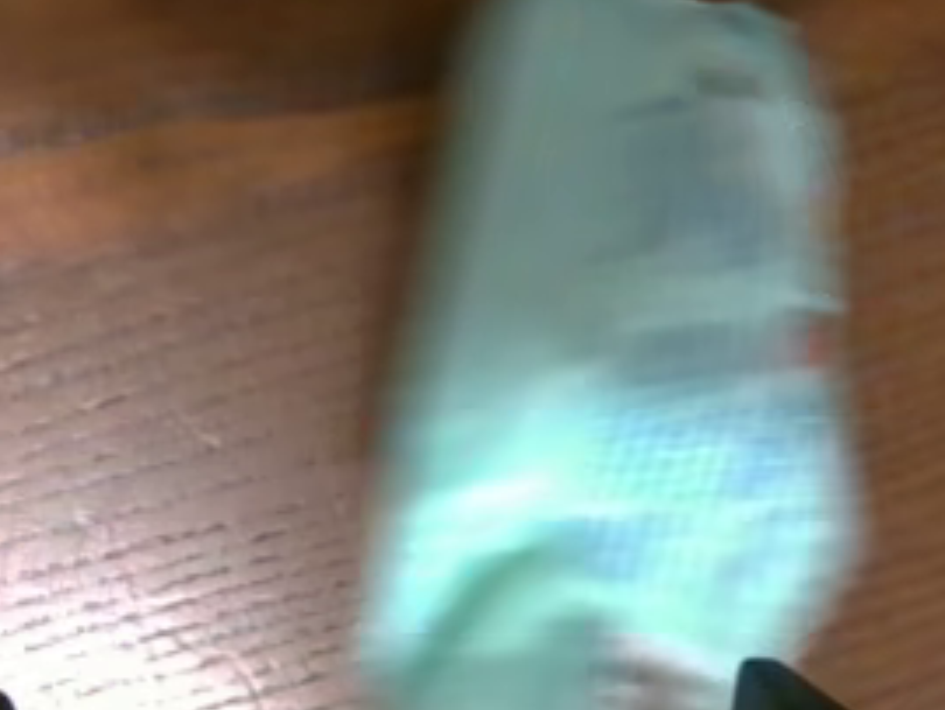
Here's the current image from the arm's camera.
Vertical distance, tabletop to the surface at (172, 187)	0 mm
